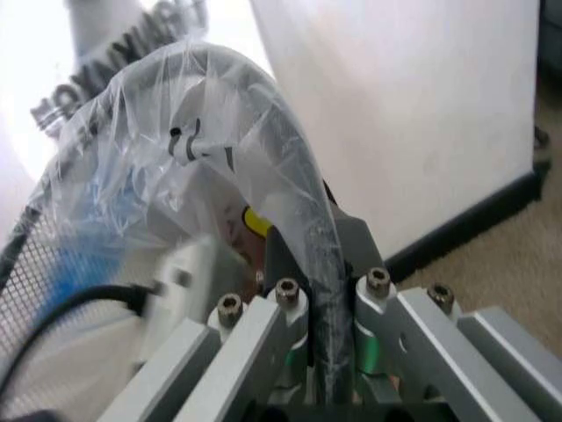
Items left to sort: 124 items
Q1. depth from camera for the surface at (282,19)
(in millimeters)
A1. 347 mm

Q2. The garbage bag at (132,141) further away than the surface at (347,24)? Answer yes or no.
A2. No

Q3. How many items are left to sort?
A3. 124 items

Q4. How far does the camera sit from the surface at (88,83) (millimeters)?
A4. 317 mm

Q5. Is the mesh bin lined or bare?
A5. It is lined with a clear plastic bag folded over its rim.

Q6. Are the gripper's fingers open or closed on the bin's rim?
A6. Closed on the rim

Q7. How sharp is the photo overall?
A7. The photo is rather soft and blurry, with a bright, washed-out area at the upper left.

